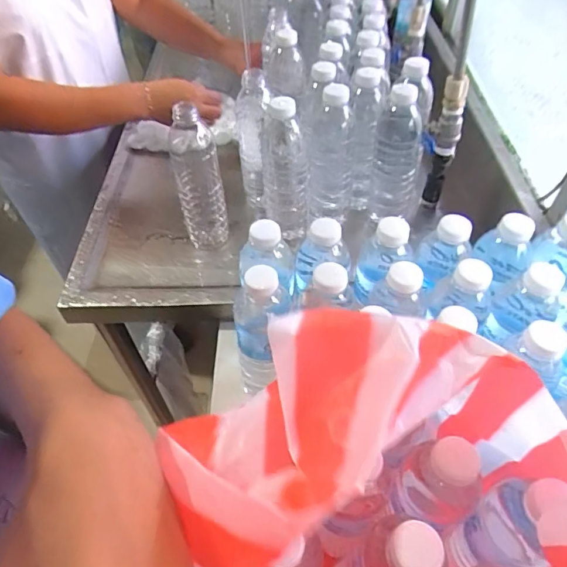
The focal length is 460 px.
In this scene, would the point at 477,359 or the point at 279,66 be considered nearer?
the point at 477,359

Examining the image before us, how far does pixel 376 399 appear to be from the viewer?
21.4 centimetres

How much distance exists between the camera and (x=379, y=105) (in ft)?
2.060

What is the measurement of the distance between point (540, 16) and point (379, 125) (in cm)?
47.2

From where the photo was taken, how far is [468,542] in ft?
1.182

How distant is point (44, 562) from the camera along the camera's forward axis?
0.176 meters

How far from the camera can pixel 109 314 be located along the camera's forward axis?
0.624m

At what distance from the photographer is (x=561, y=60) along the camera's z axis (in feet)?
3.012

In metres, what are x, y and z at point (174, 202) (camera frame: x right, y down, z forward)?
(-0.186, -0.137, 0.777)

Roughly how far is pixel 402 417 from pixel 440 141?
0.508 metres

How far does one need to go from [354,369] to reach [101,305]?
0.480 m

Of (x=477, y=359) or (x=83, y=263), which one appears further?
(x=83, y=263)

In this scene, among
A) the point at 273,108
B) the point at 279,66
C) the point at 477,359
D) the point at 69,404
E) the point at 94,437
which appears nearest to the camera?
the point at 94,437

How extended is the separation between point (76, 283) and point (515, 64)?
913 mm

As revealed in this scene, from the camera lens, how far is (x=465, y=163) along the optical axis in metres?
0.657

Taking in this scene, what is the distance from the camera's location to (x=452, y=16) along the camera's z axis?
41.09 inches

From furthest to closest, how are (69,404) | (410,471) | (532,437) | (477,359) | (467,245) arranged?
(467,245), (410,471), (532,437), (477,359), (69,404)

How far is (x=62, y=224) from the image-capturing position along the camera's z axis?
3.254 ft

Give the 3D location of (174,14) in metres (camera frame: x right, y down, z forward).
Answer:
(-0.201, -0.497, 0.844)

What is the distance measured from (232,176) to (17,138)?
414 mm

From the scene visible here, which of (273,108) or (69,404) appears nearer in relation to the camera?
(69,404)

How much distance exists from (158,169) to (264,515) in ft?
2.383

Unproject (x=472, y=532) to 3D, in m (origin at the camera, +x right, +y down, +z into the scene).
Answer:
(0.149, 0.196, 0.359)
